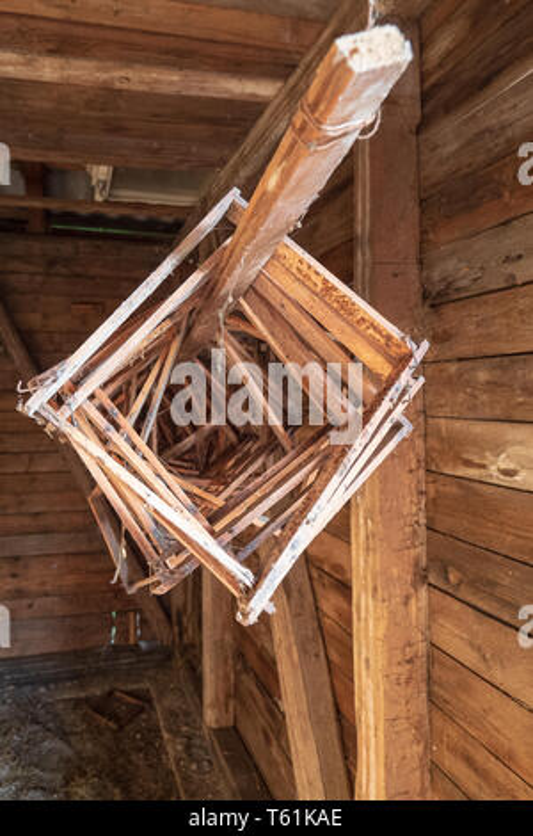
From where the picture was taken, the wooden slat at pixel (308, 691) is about 2.3 m away.
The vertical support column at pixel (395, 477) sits 1.9 m from the camera.
